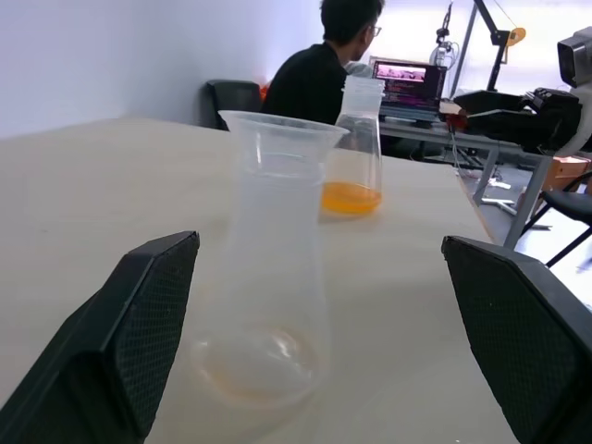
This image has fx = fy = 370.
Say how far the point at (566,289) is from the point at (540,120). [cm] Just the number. 36.8
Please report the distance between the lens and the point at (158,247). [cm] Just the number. 8.1
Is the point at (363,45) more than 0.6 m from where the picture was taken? yes
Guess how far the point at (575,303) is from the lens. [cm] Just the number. 6.4
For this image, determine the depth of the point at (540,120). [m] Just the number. 0.358
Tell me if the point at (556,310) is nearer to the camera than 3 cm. no
